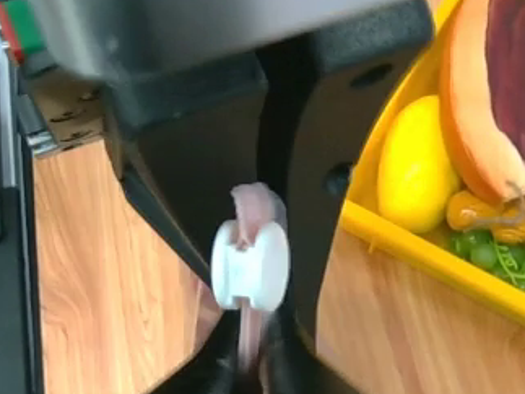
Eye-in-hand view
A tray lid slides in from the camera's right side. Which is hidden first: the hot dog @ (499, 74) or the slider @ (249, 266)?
the hot dog
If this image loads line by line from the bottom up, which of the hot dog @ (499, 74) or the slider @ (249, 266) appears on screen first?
the slider
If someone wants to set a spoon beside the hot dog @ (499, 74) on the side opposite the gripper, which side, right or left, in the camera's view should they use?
right
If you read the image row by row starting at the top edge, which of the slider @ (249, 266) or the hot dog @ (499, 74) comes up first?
the hot dog
